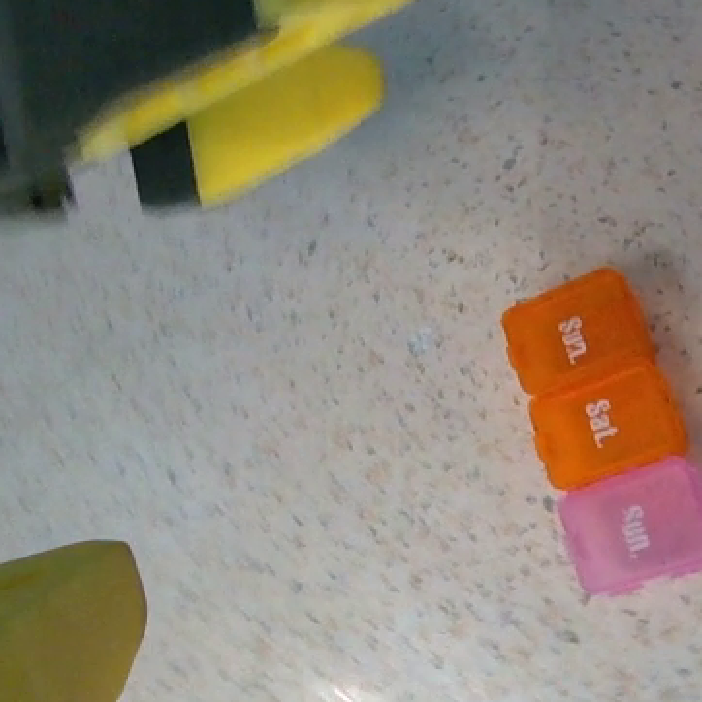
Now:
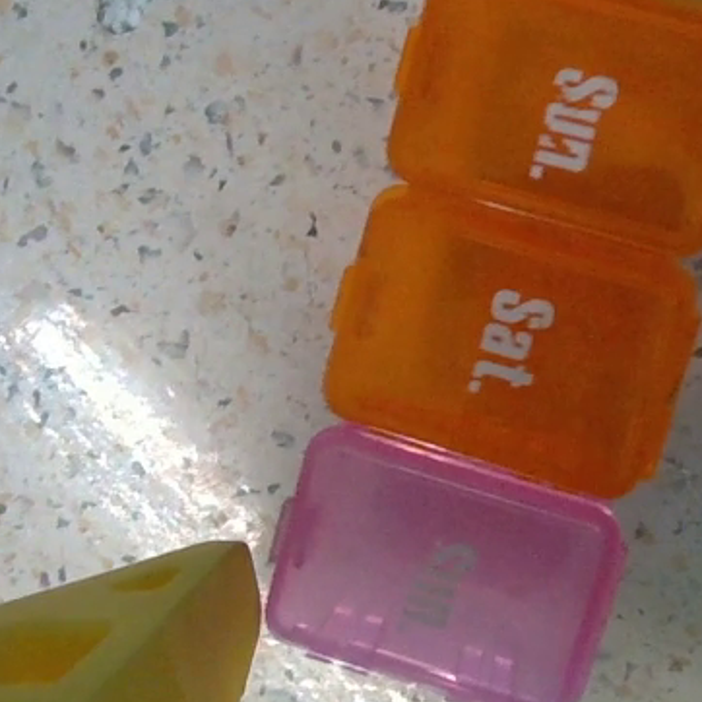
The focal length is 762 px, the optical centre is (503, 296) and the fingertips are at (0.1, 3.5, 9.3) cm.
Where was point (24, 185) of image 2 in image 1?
[397, 429]
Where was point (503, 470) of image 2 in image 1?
[631, 469]
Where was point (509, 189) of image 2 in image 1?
[567, 372]
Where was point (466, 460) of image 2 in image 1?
[617, 474]
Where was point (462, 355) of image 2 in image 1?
[590, 437]
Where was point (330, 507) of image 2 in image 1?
[582, 529]
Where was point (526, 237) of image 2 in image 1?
[583, 384]
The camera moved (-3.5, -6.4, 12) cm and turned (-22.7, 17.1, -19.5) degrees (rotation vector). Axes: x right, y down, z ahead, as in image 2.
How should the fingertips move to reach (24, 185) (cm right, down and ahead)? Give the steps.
Match in image 1: (397, 429)
Lens distortion: small
Corrected for the turn = (397, 429) rotated by (22.7, -17.1, 19.5) degrees = (155, 33)
Parallax in y = 33 - 185 = -152 px
Pixels from centre = 33 - 296 = -263 px
Depth = (focal length · move down - pixels from centre · move ahead) / parallax = (762 · (-6.4) - (-263) · 12) / (-152) = (-4876.8 - (-3156)) / (-152) = -1720.8 / (-152) = 11.3 cm
Right of the camera = (x - centre x) · depth / focal length = (24 - 503) · 11.3 / 762 = -7.1 cm
Down from the camera = (y - centre y) · depth / focal length = (185 - 296) · 11.3 / 762 = -1.6 cm
From the fingertips = (right, down, depth) - fingertips = (-7.1, -1.6, 11.3) - (0.1, 3.5, 9.3) = (-7.2, -5.1, 2.0) cm
Would the fingertips close on that exact spot? no
